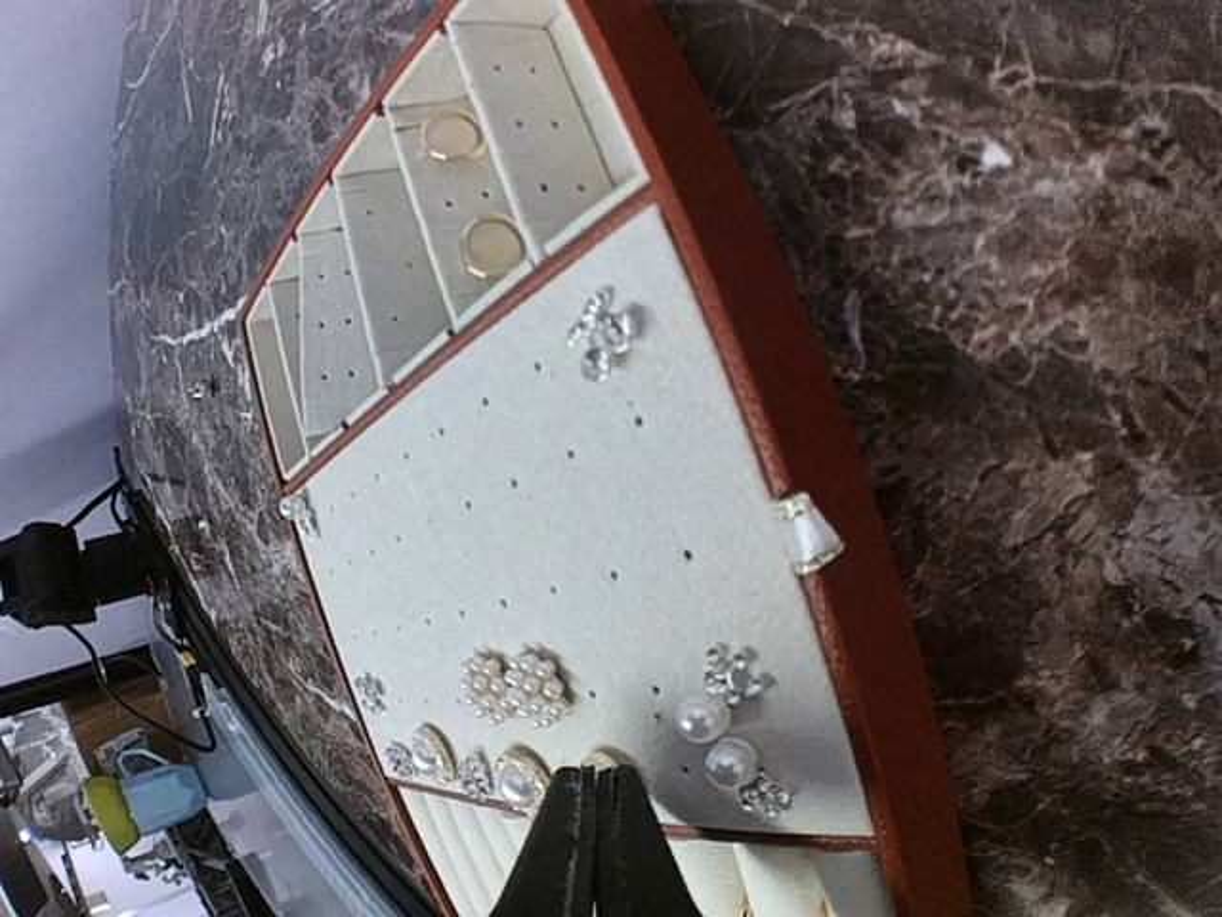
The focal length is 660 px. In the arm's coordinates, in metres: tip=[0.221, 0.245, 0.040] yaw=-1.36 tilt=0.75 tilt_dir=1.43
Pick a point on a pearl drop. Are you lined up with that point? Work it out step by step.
Pearl drop: pixel (701, 721)
Where the gripper would land if lowered vertically: (705, 707)
Error right in the picture ~ 0.017 m
Error up in the picture ~ 0.020 m (as if seen from straight overhead; perspective puts the point's pixel below the landing spot)
Picture right, in the arm's axes = (cos(yaw), sin(yaw)) = (cos(-1.36), sin(-1.36)) = (0.209, -0.978)
Picture up, in the arm's axes = (-sin(yaw), cos(yaw)) = (0.978, 0.209)
Move = error right * picture right + error up * picture up = 0.017 * (0.209, -0.978) + 0.020 * (0.978, 0.209) = (0.023, -0.012) m
Target = tip + move = (0.221, 0.245) + (0.023, -0.012) = (0.244, 0.233) m
Length of the move = sqrt(0.023**2 + (-0.012)**2) = 0.026 m
Lined up (within 0.02 m)? 0.026 >= 0.02, so no
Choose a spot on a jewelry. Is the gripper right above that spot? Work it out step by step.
Jewelry: pixel (451, 134)
Where the gripper would land if lowered vertically: (705, 707)
Error right in the picture ~ -0.051 m
Error up in the picture ~ 0.109 m
Picture right, in the arm's axes = (cos(yaw), sin(yaw)) = (cos(-1.36), sin(-1.36)) = (0.209, -0.978)
Picture up, in the arm's axes = (-sin(yaw), cos(yaw)) = (0.978, 0.209)
Move = error right * picture right + error up * picture up = -0.051 * (0.209, -0.978) + 0.109 * (0.978, 0.209) = (0.096, 0.073) m
Target = tip + move = (0.221, 0.245) + (0.096, 0.073) = (0.317, 0.318) m
Length of the move = sqrt(0.096**2 + 0.073**2) = 0.121 m
Lined up (within 0.02 m)? 0.121 >= 0.02, so no
